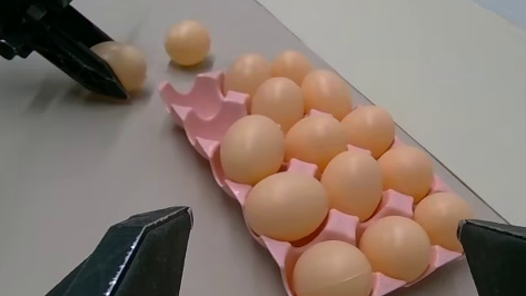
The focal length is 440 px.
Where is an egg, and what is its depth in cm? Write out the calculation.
Position in the image: (331, 275)
Endpoints: (296, 264), (372, 289)
Size in pixels = √((372 − 296)² + (289 − 264)²) = 80 px
True size ≈ 4.0 cm
Distance = focal length × true size ÷ size in pixels = 440 × 4.0 ÷ 80 = 22.0 cm
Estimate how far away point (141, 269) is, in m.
0.070
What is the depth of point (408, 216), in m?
0.270
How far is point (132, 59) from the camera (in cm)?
35.0
